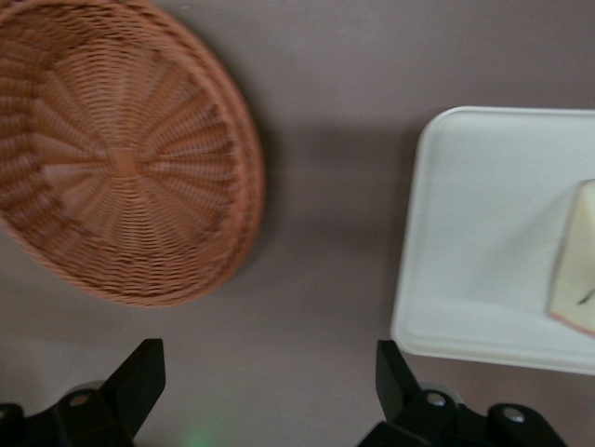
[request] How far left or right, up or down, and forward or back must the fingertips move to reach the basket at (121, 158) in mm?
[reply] That's 169 millimetres to the left, 88 millimetres up and 222 millimetres forward.
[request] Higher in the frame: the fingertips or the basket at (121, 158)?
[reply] In the frame, the basket at (121, 158) appears higher than the fingertips.
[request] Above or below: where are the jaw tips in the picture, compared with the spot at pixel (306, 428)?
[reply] The jaw tips appear above the spot at pixel (306, 428) in the picture.
